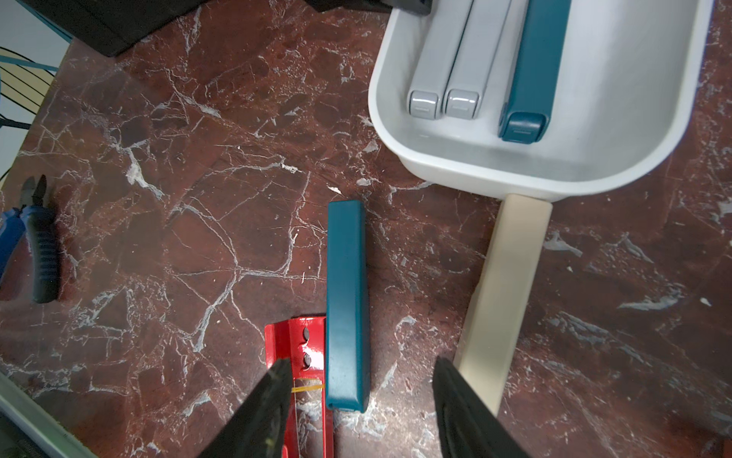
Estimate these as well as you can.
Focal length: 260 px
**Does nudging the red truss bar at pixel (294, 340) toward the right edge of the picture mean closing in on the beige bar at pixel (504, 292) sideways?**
yes

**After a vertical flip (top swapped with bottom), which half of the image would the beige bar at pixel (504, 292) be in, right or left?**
right

